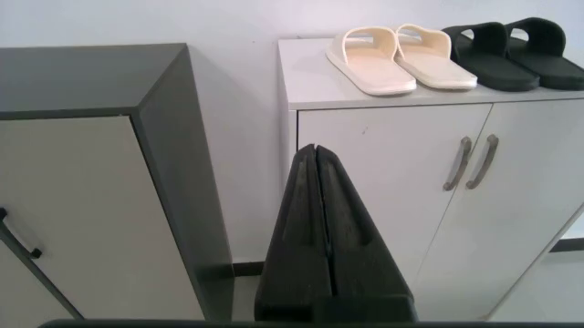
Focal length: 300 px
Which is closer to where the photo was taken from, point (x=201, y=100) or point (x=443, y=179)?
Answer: point (x=443, y=179)
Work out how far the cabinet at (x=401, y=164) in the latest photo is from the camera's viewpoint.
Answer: 343 millimetres
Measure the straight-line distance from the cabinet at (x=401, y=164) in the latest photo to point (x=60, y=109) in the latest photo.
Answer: 357 millimetres
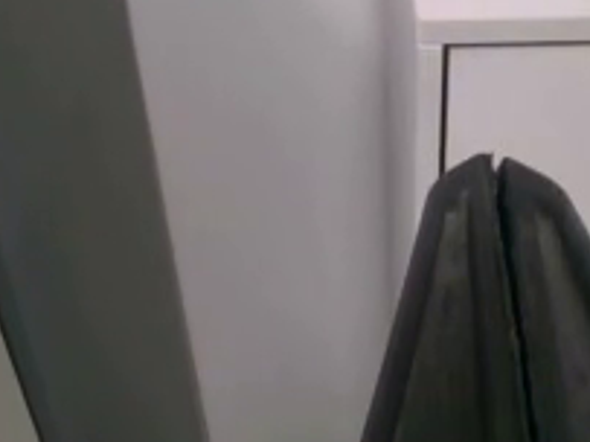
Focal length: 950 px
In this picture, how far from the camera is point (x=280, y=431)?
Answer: 763 millimetres
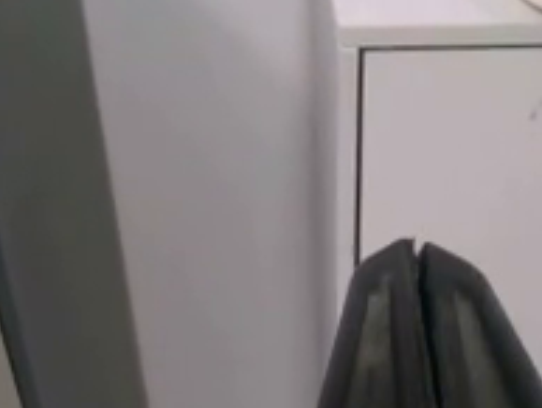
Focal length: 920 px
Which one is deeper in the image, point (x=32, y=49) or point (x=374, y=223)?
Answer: point (x=32, y=49)
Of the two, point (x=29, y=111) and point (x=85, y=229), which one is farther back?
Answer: point (x=85, y=229)
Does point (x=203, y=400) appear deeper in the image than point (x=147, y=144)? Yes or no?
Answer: yes
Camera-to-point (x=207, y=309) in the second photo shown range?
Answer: 673 millimetres
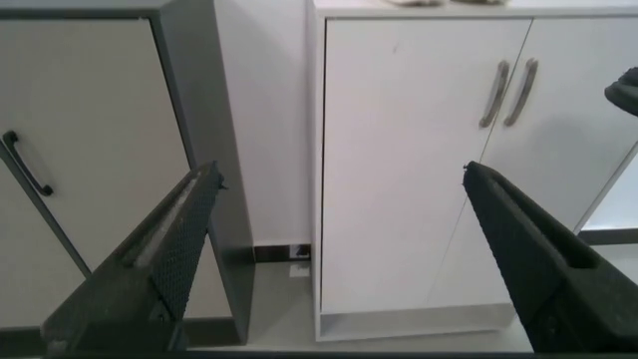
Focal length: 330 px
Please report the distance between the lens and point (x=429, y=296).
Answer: 635 millimetres
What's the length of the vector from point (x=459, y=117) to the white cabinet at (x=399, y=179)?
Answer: 107 millimetres
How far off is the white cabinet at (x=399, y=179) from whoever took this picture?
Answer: 429 millimetres
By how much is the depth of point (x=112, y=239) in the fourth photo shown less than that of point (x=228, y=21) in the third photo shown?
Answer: 131 millimetres
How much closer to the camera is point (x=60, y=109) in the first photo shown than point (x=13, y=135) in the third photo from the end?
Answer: 72 millimetres
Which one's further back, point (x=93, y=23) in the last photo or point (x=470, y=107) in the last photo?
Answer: point (x=470, y=107) in the last photo
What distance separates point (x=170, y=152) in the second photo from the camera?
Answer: 592 millimetres
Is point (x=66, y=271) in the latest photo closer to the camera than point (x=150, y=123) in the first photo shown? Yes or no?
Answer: no
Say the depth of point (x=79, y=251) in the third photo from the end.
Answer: 429 millimetres
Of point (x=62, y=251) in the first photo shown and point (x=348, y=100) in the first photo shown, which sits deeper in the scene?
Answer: point (x=62, y=251) in the first photo shown
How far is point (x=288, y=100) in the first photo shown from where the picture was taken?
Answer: 297 millimetres
